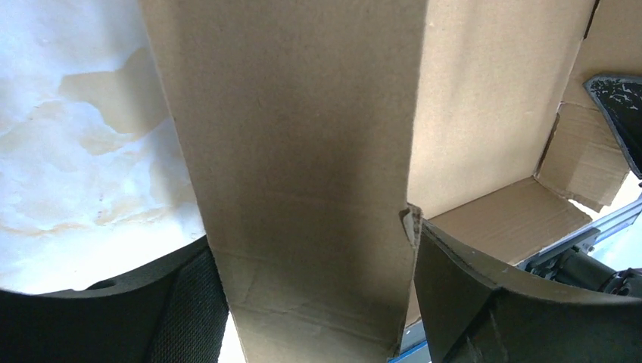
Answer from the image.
<question>Let me know whether the spot at pixel (182, 203) is farther from the camera than 10 inches. (yes/no)</question>
<answer>No.</answer>
<question>Tell me the distance between the camera and the spot at pixel (459, 65). Report lengths in inches.</question>
<answer>7.7 inches.</answer>
<question>Depth of the spot at pixel (203, 252) from the viewer? Report lengths in inches.</question>
<answer>4.0 inches.</answer>
<question>Camera-to-spot at pixel (331, 219) range? Report lengths in inches.</question>
<answer>3.3 inches.</answer>
<question>Where along the depth axis is the spot at pixel (521, 253), counting from the camera? Report lengths in inches.</question>
<answer>9.4 inches.</answer>
<question>Is the spot at pixel (179, 100) more than 7 inches from where the picture was taken? (yes/no)</question>
<answer>No.</answer>
<question>How much is the distance from the spot at pixel (182, 203) to the spot at pixel (182, 293)? Report lengths in inches.</question>
<answer>2.9 inches.</answer>
